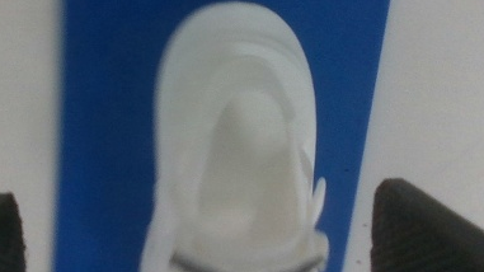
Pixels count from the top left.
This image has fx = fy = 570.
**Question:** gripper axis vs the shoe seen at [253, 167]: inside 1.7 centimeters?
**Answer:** no

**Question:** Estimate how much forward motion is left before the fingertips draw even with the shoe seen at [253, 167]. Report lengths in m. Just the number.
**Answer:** 0.060

